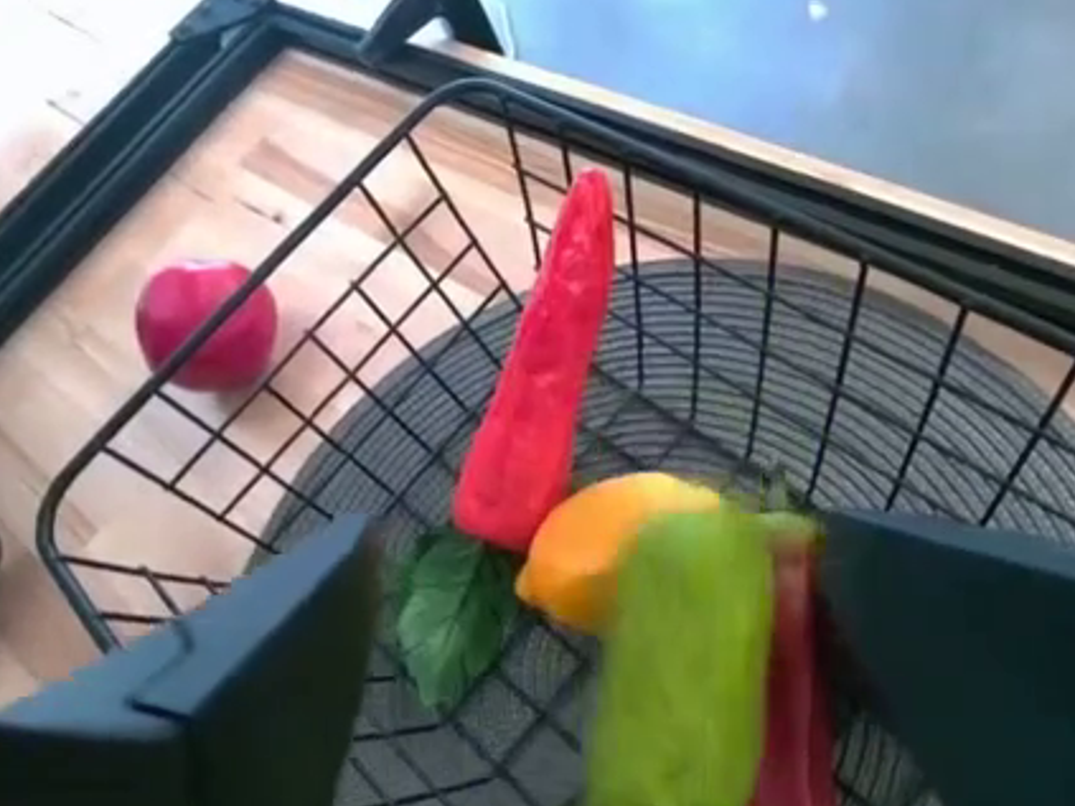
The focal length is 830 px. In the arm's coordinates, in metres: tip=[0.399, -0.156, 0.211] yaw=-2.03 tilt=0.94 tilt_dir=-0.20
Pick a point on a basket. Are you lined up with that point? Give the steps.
Basket: pixel (806, 362)
Where the gripper would land if it went straight down: (768, 759)
Offset right in the image ≈ 0.037 m
Offset up in the image ≈ 0.153 m
Image right, in the arm's axes = (cos(yaw), sin(yaw)) = (cos(-2.03), sin(-2.03)) = (-0.443, -0.896)
Image up, in the arm's axes = (-sin(yaw), cos(yaw)) = (0.896, -0.443)
Move = offset right × image right + offset up × image up = 0.037 × (-0.443, -0.896) + 0.153 × (0.896, -0.443) = (0.121, -0.101) m
Target = tip + move = (0.399, -0.156) + (0.121, -0.101) = (0.520, -0.257) m
Distance to move = √(0.121² + (-0.101)²) = 0.158 m
Lined up (within 0.02 m)? 0.158 ≥ 0.02, so no
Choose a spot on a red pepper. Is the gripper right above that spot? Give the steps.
Red pepper: pixel (519, 461)
Where the gripper would land if it went straight down: (768, 759)
Offset right in the image ≈ -0.073 m
Offset up in the image ≈ 0.101 m
Image right, in the arm's axes = (cos(yaw), sin(yaw)) = (cos(-2.03), sin(-2.03)) = (-0.443, -0.896)
Image up, in the arm's axes = (-sin(yaw), cos(yaw)) = (0.896, -0.443)
Move = offset right × image right + offset up × image up = -0.073 × (-0.443, -0.896) + 0.101 × (0.896, -0.443) = (0.123, 0.021) m
Target = tip + move = (0.399, -0.156) + (0.123, 0.021) = (0.522, -0.135) m
Distance to move = √(0.123² + 0.021²) = 0.125 m
Lined up (within 0.02 m)? 0.125 ≥ 0.02, so no
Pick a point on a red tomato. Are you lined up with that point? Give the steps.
Red tomato: pixel (186, 291)
Where the gripper would land if it went straight down: (768, 759)
Offset right in the image ≈ -0.240 m
Offset up in the image ≈ 0.212 m
Image right, in the arm's axes = (cos(yaw), sin(yaw)) = (cos(-2.03), sin(-2.03)) = (-0.443, -0.896)
Image up, in the arm's axes = (-sin(yaw), cos(yaw)) = (0.896, -0.443)
Move = offset right × image right + offset up × image up = -0.240 × (-0.443, -0.896) + 0.212 × (0.896, -0.443) = (0.296, 0.121) m
Target = tip + move = (0.399, -0.156) + (0.296, 0.121) = (0.695, -0.035) m
Distance to move = √(0.296² + 0.121²) = 0.320 m
Lined up (within 0.02 m)? 0.320 ≥ 0.02, so no
